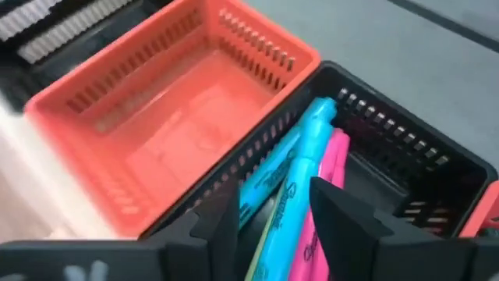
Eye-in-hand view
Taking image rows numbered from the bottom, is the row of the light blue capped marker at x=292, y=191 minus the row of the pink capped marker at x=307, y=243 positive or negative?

positive

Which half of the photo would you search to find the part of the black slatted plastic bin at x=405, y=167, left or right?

right

